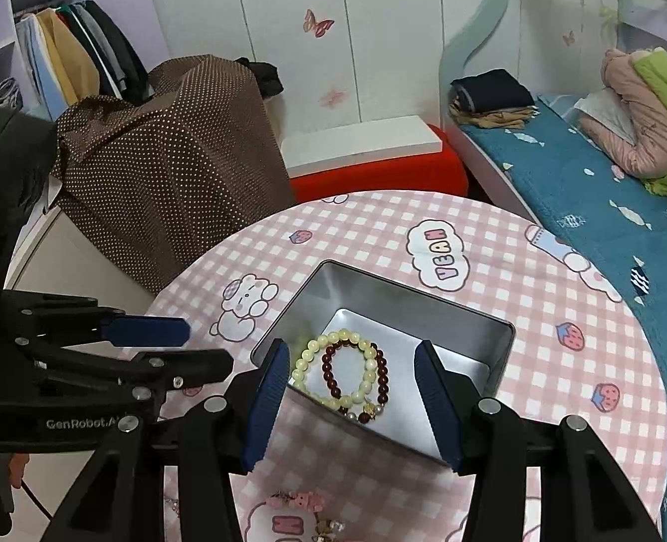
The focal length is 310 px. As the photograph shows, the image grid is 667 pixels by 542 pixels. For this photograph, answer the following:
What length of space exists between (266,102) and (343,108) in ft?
1.111

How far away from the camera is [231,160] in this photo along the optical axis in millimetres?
723

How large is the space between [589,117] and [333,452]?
4.722ft

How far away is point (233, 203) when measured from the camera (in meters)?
0.652

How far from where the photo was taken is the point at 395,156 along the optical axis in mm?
1080

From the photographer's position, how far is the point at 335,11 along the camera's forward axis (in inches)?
34.92

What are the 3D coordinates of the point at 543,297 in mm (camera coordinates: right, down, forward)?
(193, 25, 237)

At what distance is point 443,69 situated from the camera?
1059mm

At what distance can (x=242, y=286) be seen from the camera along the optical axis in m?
0.321

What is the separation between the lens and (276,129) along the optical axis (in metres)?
1.262

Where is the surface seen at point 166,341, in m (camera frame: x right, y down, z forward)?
(-0.104, 0.043, 0.167)

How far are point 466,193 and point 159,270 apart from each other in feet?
3.828

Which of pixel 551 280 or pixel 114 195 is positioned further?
pixel 114 195

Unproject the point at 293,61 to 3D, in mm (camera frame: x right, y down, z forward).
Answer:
(-174, -851, 1042)

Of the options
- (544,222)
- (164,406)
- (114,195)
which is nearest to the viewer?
(164,406)

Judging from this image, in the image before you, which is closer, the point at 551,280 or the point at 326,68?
the point at 551,280

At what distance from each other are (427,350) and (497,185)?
0.981 metres

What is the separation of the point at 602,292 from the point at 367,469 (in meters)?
0.274

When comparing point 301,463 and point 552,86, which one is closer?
point 301,463

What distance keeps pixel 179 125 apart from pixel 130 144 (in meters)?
0.132

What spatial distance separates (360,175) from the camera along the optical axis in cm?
108.0

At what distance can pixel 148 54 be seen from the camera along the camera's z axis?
2.761ft

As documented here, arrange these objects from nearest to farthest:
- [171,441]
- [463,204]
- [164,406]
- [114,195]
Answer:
[171,441], [164,406], [463,204], [114,195]
